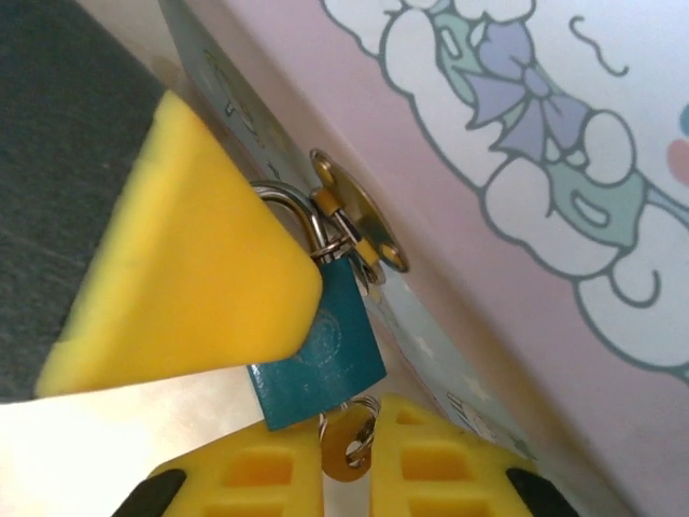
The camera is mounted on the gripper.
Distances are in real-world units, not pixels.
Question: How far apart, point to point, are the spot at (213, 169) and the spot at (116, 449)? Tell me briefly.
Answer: Somewhere around 3.9 inches.

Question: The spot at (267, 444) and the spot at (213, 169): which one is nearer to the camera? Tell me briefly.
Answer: The spot at (213, 169) sits closer.

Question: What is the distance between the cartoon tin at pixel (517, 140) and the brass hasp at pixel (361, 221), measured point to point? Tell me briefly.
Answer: The distance is about 1.1 inches.

